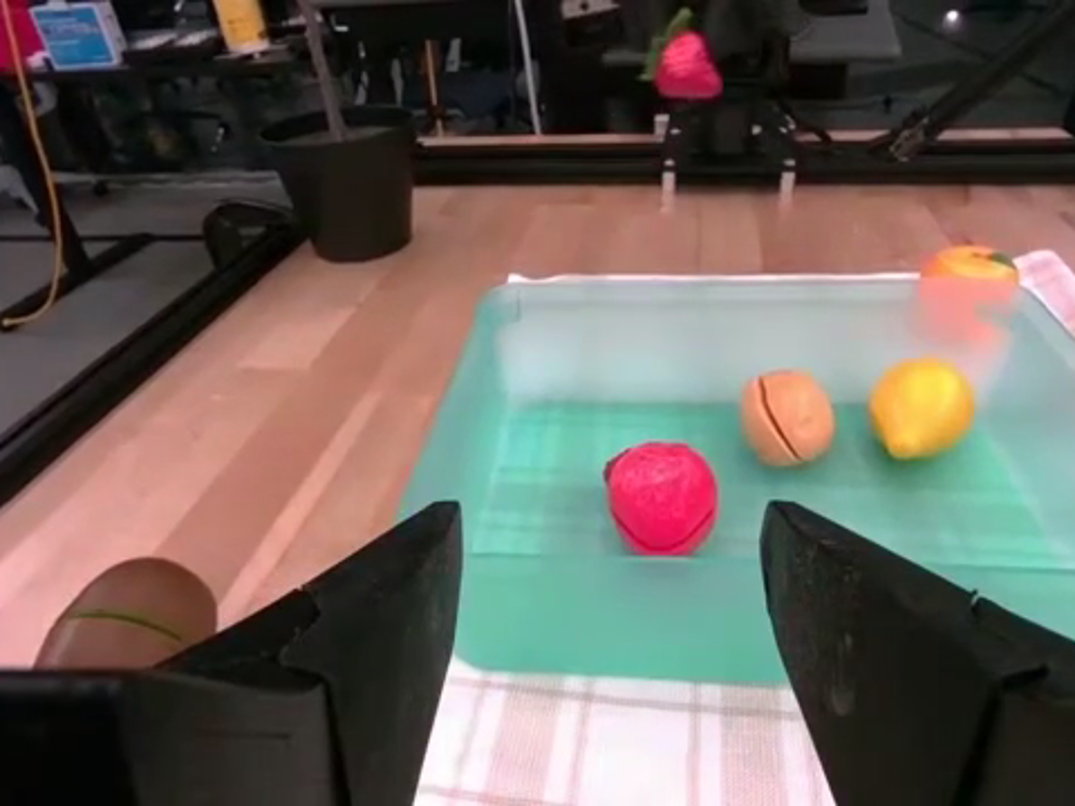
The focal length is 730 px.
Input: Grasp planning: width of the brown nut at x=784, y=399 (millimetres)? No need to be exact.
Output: Approximately 40mm
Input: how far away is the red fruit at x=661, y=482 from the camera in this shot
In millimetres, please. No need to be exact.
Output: Approximately 275mm
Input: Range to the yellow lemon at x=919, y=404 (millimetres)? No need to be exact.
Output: Approximately 315mm
